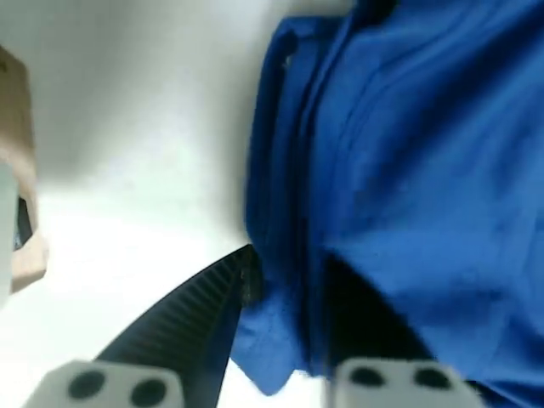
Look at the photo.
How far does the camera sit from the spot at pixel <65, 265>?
12.3 cm
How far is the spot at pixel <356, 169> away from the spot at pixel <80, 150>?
7.9 cm
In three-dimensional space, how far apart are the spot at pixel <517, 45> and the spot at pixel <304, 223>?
7.5 cm
